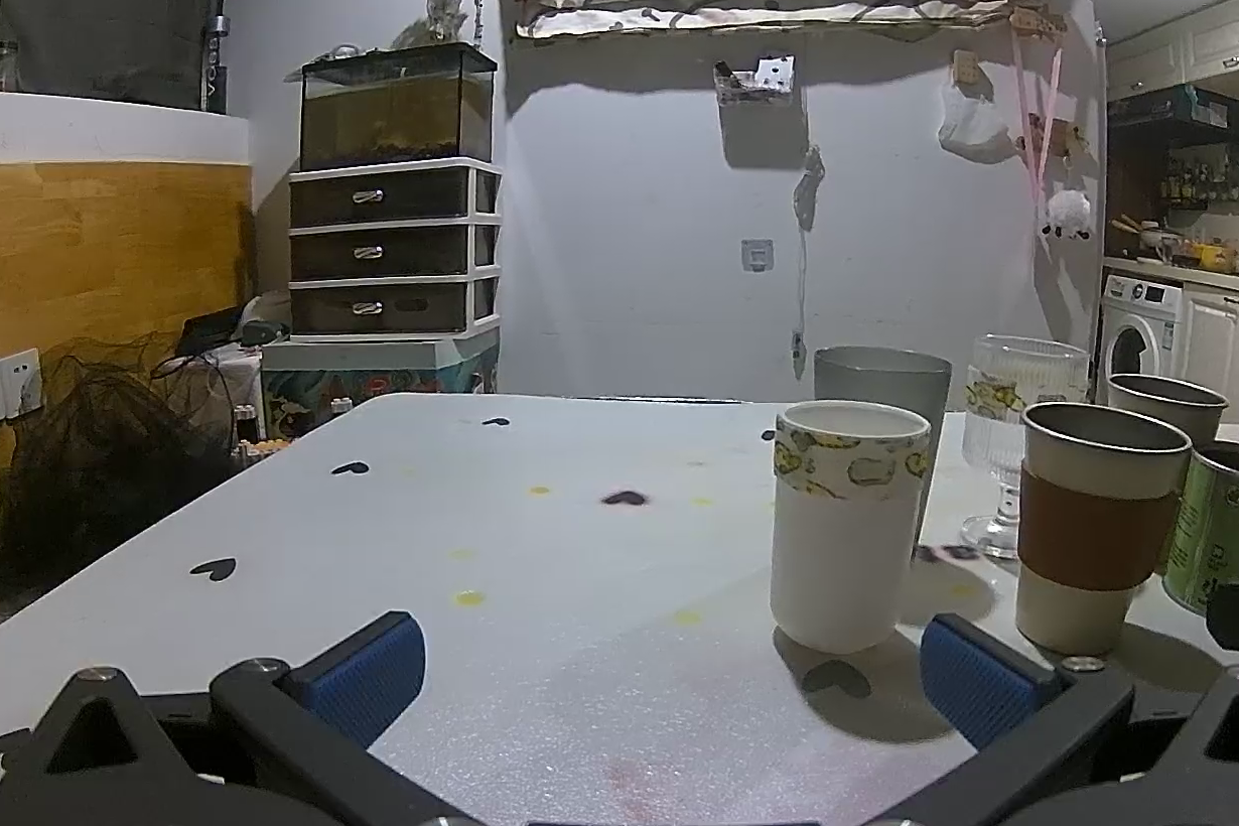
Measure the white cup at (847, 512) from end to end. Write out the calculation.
Actual size ≈ 11.1 cm
Edge pixels: (839, 652), (854, 401)
Size in pixels = √((854 − 839)² + (652 − 401)²) = 251 px
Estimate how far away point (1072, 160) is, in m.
1.188
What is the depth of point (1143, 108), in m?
2.582
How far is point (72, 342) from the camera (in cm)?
86.3
